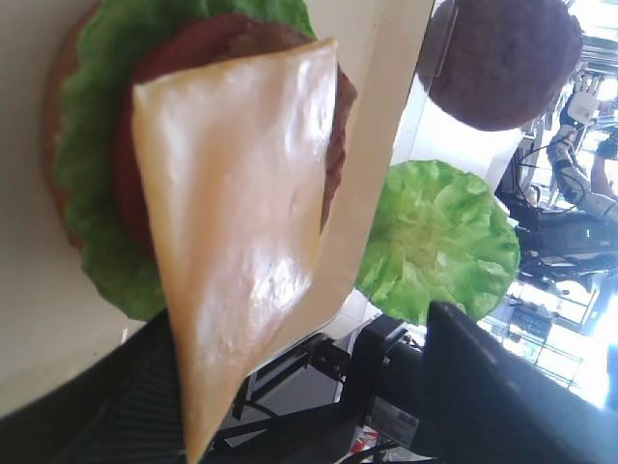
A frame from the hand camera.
Q: How should I move — left/right, up/down — so the gripper aims at the cheese near (232, 193)?
a: 2 centimetres left, 4 centimetres down
b: 2 centimetres left, 4 centimetres up
A: b: 2 centimetres left, 4 centimetres up
Q: What's the depth of the cheese near (232, 193) in this frame?
a: 32 centimetres
b: 6 centimetres
c: 10 centimetres
d: 18 centimetres
A: c: 10 centimetres
